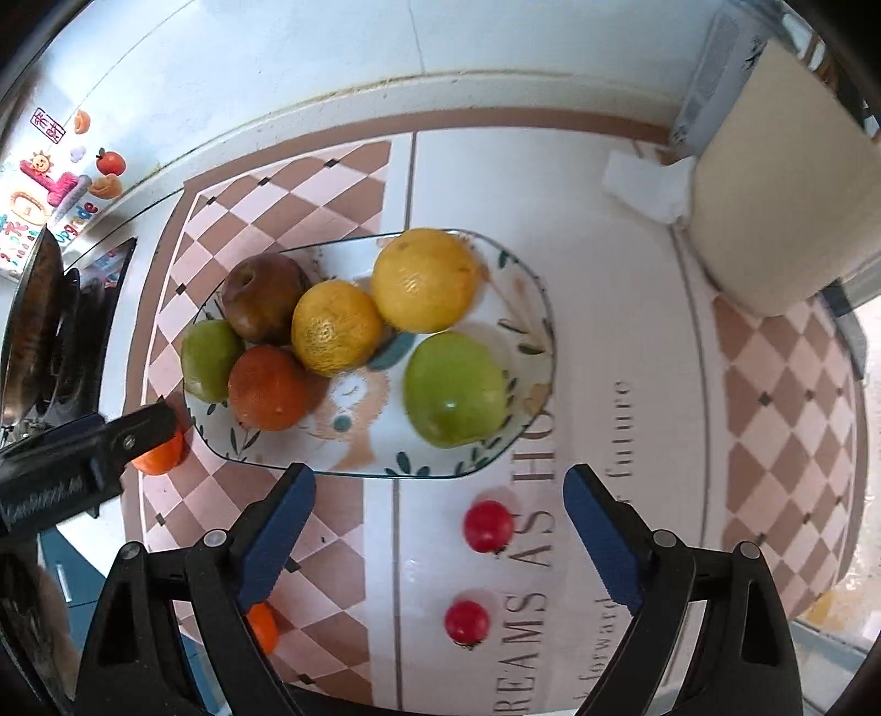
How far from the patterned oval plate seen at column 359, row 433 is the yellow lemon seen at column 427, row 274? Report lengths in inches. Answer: 4.3 in
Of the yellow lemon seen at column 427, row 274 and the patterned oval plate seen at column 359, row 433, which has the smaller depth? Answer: The yellow lemon
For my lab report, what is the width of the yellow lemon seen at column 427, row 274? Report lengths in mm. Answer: 57 mm
